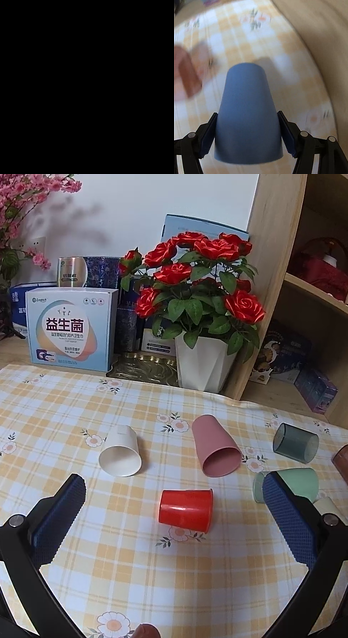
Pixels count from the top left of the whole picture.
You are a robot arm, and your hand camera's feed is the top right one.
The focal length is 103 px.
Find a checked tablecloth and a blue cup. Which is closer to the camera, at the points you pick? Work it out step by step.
Checked tablecloth: at (232, 33), depth ≈ 18.9 cm
Blue cup: at (248, 111), depth ≈ 8.3 cm
Depths: 8.3 < 18.9
Closer: blue cup
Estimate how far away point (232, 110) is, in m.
0.087
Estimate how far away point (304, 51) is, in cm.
16.0
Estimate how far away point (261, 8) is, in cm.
19.5
